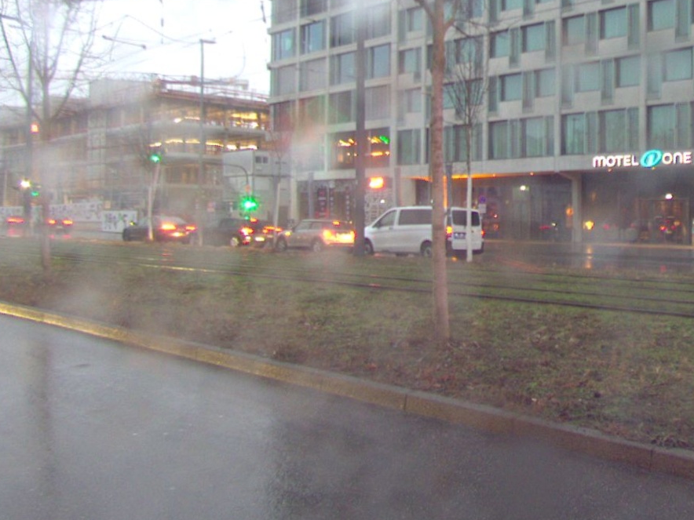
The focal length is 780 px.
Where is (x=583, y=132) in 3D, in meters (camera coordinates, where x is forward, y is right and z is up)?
(42.75, 13.47, 7.02)

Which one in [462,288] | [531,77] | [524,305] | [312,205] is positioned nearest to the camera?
[524,305]

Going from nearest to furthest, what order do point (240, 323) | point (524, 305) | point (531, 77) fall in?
1. point (240, 323)
2. point (524, 305)
3. point (531, 77)

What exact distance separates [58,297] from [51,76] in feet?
13.8

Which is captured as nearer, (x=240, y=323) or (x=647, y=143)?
(x=240, y=323)

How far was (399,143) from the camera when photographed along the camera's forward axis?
55652 millimetres

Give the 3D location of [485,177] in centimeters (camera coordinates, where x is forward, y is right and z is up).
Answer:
(4949, 892, 510)

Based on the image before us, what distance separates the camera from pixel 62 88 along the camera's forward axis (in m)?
15.8

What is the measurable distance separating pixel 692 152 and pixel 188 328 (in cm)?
3451

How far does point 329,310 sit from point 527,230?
39.7 m

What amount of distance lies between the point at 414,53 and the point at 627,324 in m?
47.6

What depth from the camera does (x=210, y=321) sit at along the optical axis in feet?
32.3

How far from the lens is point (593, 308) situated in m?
10.4

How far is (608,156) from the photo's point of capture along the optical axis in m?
41.4

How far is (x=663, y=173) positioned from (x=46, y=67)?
114 ft

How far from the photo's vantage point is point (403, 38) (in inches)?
2145

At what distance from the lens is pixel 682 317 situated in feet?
30.5

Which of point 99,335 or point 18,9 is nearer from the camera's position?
point 99,335

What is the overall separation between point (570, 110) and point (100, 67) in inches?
1308

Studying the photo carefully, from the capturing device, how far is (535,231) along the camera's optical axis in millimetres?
59969

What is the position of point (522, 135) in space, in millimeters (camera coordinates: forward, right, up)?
(46681, 10768, 7375)

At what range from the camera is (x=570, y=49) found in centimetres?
4345
